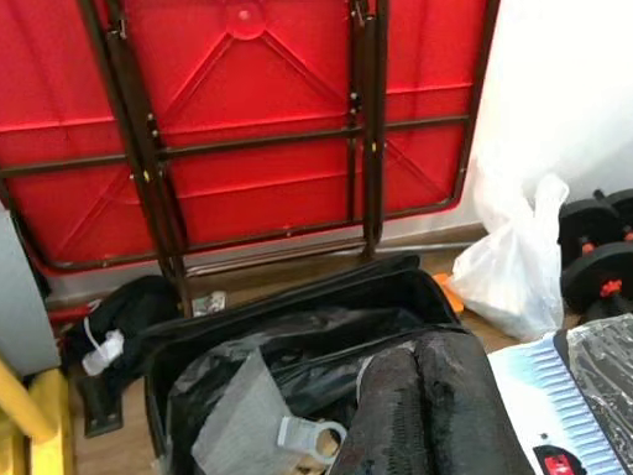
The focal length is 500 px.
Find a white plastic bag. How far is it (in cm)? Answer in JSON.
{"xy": [506, 276], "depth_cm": 108.8}
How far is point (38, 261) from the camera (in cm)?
88.2
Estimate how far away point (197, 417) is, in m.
0.652
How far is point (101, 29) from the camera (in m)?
0.635
